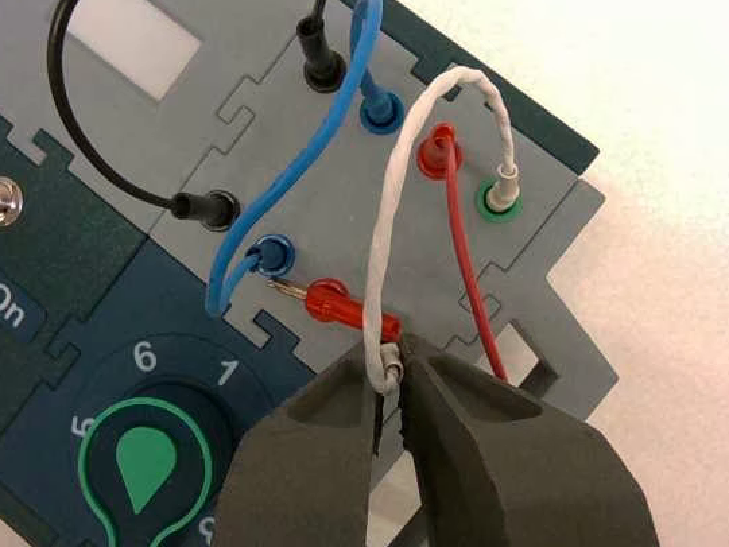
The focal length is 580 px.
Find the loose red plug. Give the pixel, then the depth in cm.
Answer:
(326, 301), 17.4 cm

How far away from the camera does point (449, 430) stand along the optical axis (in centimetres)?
9.3

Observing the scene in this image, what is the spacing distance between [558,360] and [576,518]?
4.35 inches

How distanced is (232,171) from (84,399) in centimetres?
9.2

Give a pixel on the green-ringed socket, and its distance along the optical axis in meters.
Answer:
(499, 216), 0.177 meters

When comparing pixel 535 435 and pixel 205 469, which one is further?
pixel 205 469

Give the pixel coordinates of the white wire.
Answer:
(391, 202)

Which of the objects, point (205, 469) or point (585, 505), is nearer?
point (585, 505)

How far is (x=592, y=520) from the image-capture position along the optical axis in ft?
0.235

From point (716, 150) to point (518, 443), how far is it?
9.03 inches

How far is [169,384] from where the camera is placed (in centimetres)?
18.8

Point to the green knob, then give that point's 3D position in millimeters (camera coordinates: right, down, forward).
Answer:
(143, 465), at (-65, 56, 169)

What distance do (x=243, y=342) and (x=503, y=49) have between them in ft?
0.581

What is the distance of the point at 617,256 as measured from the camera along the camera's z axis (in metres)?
0.257

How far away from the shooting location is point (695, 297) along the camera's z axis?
254mm

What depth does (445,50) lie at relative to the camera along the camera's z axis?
179 mm

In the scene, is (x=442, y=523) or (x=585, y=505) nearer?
(x=585, y=505)

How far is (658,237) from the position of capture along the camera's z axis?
255mm

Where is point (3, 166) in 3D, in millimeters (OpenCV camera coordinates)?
(-124, -37, 194)

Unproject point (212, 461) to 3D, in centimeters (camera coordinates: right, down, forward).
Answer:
(-4.4, 5.5, 16.9)

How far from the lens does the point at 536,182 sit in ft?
0.577
